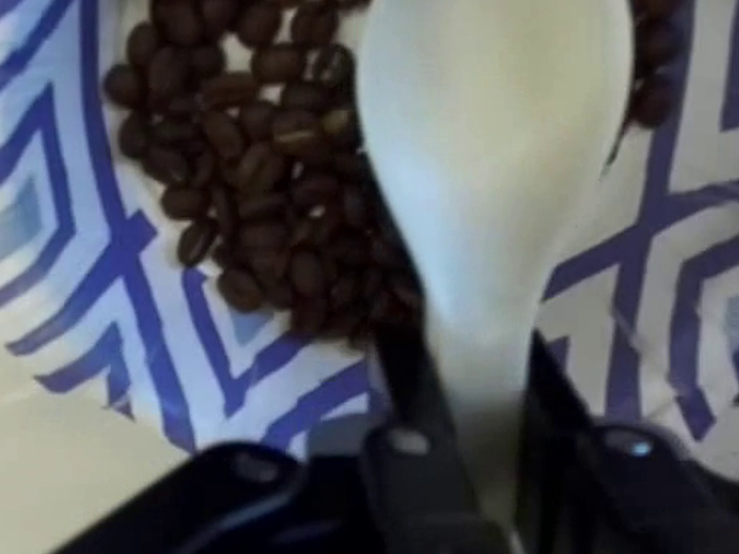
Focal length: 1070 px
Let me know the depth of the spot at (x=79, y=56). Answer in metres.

It's 0.182 m away.

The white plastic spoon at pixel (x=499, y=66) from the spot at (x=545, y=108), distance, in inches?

approx 0.3 in

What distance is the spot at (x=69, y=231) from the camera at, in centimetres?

Its depth is about 18.7 cm.

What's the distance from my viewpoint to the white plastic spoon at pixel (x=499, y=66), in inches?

The camera is 6.0 in from the white plastic spoon at pixel (x=499, y=66).

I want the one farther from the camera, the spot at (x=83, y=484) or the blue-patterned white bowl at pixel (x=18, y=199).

That would be the spot at (x=83, y=484).

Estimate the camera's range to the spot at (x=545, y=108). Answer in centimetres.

It's 15.2 cm away.

